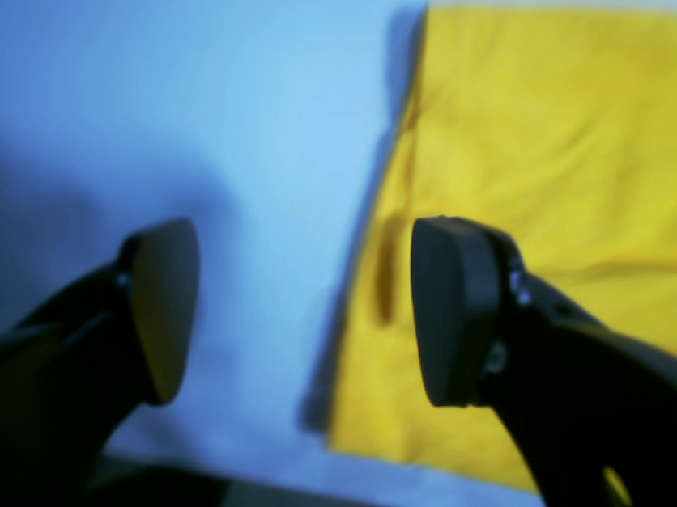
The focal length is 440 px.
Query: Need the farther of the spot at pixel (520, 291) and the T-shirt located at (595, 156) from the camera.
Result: the T-shirt located at (595, 156)
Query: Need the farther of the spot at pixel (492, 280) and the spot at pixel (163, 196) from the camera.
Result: the spot at pixel (163, 196)
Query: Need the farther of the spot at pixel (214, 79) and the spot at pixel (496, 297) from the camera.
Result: the spot at pixel (214, 79)
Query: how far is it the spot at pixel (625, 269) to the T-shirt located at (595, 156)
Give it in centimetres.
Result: Around 4.9 cm, point to point.
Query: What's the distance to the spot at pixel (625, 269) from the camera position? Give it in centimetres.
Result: The spot at pixel (625, 269) sits about 19.3 cm away.
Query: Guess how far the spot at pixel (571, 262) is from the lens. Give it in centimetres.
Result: Approximately 19.5 cm.
